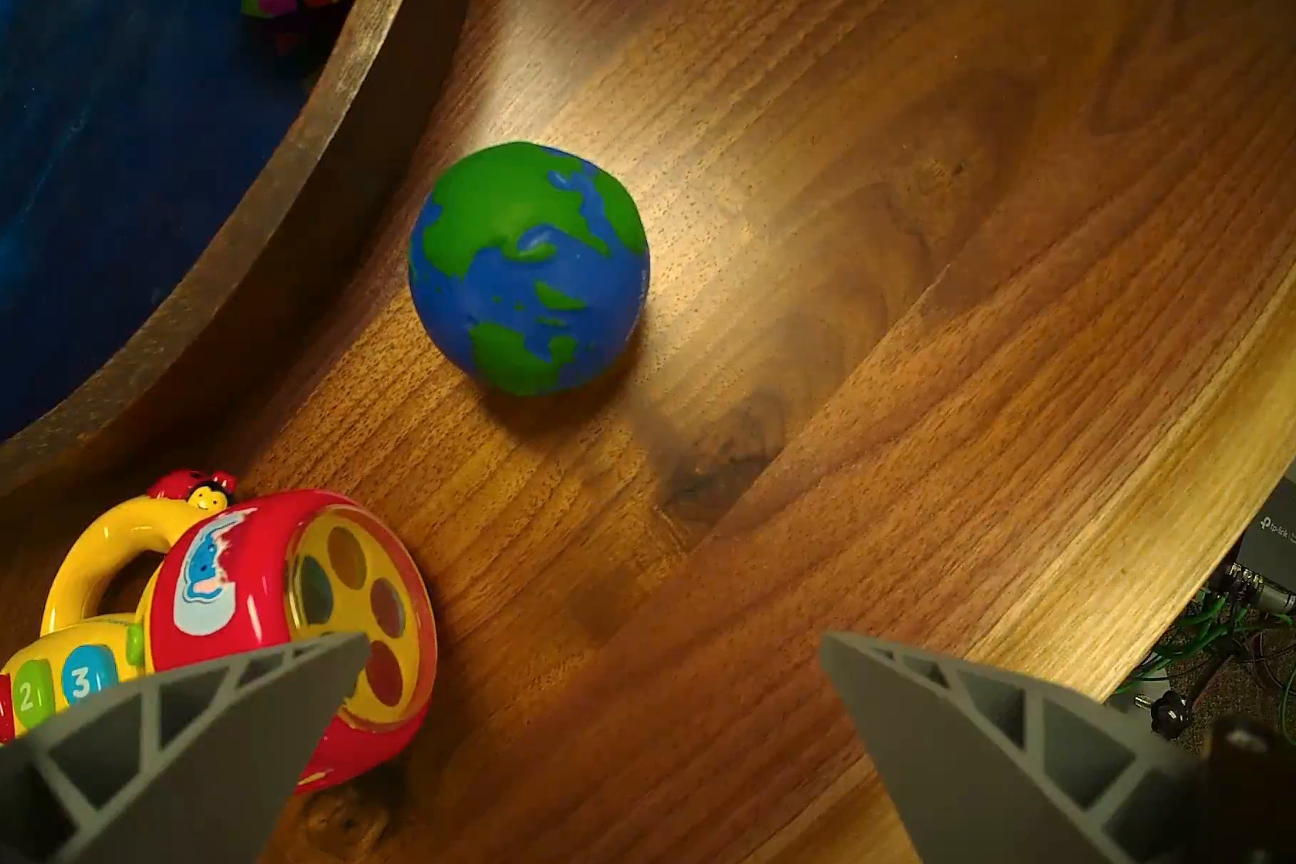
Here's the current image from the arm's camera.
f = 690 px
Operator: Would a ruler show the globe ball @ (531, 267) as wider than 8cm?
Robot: No
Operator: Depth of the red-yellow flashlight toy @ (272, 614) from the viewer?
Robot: The red-yellow flashlight toy @ (272, 614) sits 14.7cm from the camera.
